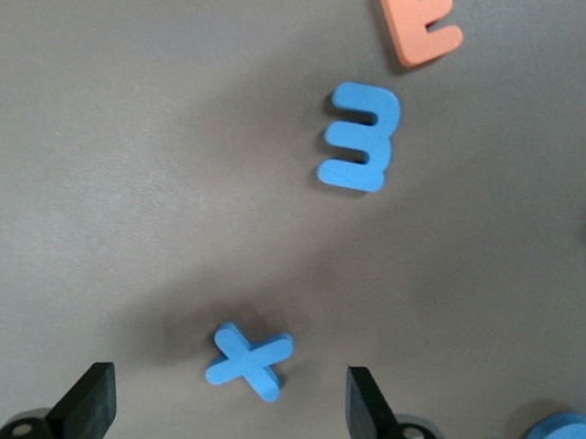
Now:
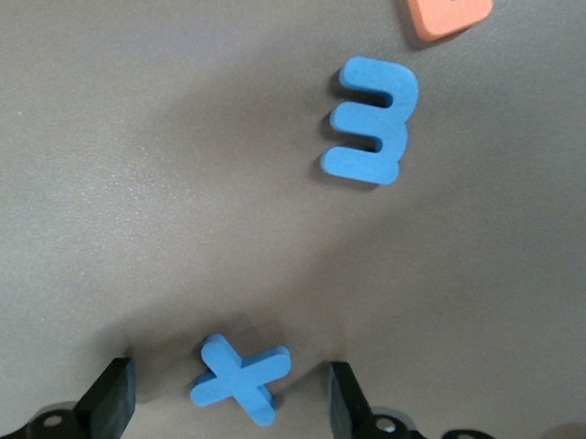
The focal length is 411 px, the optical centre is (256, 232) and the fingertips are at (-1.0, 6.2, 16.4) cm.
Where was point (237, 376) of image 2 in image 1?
[246, 358]
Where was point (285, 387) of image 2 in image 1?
[288, 368]
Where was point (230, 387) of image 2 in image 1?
[240, 368]
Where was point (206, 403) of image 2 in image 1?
[219, 382]
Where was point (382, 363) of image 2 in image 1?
[373, 347]
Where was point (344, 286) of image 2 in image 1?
[339, 280]
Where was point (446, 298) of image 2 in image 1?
[428, 289]
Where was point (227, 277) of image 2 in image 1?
[236, 272]
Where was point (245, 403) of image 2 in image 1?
[253, 382]
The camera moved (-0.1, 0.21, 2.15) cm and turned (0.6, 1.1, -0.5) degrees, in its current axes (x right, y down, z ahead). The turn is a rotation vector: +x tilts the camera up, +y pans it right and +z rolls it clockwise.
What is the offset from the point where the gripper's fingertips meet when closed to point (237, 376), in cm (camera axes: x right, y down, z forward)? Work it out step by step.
Same point in image 1: (246, 358)
Lens distortion: small
Without the rotation = (246, 358) rotated by (-0.6, -1.1, 0.5) degrees = (237, 363)
Parallax in y = 363 - 376 = -13 px
Pixels from centre = 363 - 232 = 131 px
Depth = (focal length * move down - pixels from centre * move ahead) / parallax = (411 * 0.21 - 131 * 2.15) / (-13) = (86.31 - 281.65) / (-13) = -195.34 / (-13) = 15.0 cm
Right of the camera = (x - centre x) * depth / focal length = (237 - 256) * 15.0 / 411 = -0.7 cm
Down from the camera = (y - centre y) * depth / focal length = (376 - 232) * 15.0 / 411 = 5.3 cm
Offset = (right, down, depth) - fingertips = (-0.7, 5.3, 15.0) - (-1.0, 6.2, 16.4) = (0.3, -0.9, -1.4) cm
Would the fingertips close on that exact spot? maybe
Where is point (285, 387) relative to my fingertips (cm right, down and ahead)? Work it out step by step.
Same point in image 1: (288, 368)
Lens distortion: small
Without the rotation = (288, 368) rotated by (-0.6, -1.1, 0.5) degrees = (279, 373)
Parallax in y = 373 - 387 = -14 px
Pixels from centre = 373 - 232 = 141 px
Depth = (focal length * move down - pixels from centre * move ahead) / parallax = (411 * 0.21 - 141 * 2.15) / (-14) = (86.31 - 303.15) / (-14) = -216.84 / (-14) = 15.5 cm
Right of the camera = (x - centre x) * depth / focal length = (285 - 256) * 15.5 / 411 = 1.1 cm
Down from the camera = (y - centre y) * depth / focal length = (387 - 232) * 15.5 / 411 = 5.8 cm
Offset = (right, down, depth) - fingertips = (1.1, 5.8, 15.5) - (-1.0, 6.2, 16.4) = (2.1, -0.4, -0.9) cm
Would the fingertips close on that exact spot? maybe
